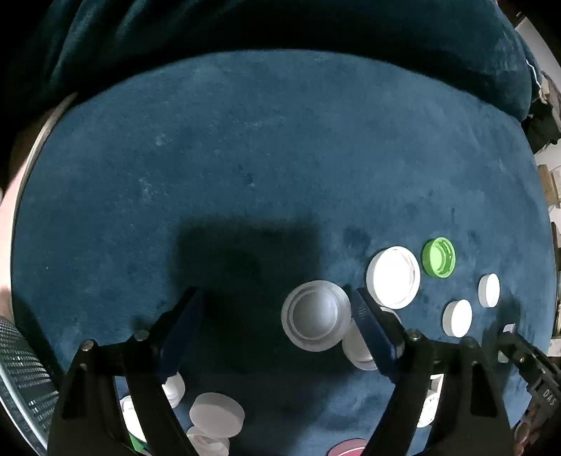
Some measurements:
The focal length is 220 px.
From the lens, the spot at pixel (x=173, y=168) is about 140 millimeters away.
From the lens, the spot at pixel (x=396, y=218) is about 149 millimeters away.
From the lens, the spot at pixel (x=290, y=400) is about 108 millimeters away.
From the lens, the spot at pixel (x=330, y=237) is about 139 millimeters away.
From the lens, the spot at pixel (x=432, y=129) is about 187 millimeters away.
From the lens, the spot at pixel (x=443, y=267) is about 139 millimeters away.
